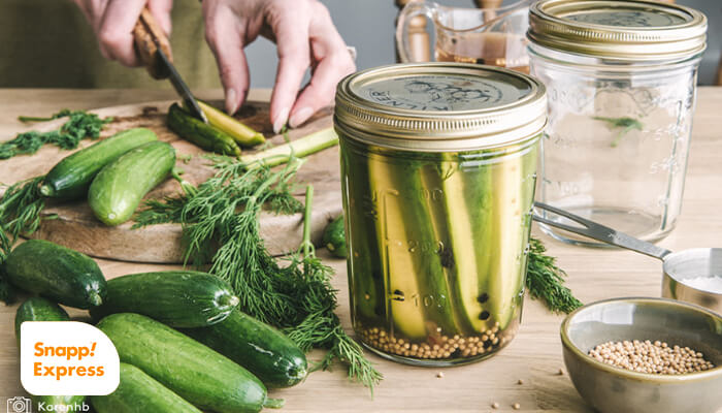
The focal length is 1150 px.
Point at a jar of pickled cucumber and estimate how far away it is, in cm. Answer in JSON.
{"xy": [437, 205], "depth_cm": 48.9}
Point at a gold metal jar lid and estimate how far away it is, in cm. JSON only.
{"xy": [439, 106], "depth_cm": 49.4}
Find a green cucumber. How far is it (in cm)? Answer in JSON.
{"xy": [511, 232], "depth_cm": 50.7}
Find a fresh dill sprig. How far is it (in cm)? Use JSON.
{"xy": [252, 262], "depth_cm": 59.0}
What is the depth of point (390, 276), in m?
0.51
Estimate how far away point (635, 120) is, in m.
0.65
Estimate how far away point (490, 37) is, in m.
0.79
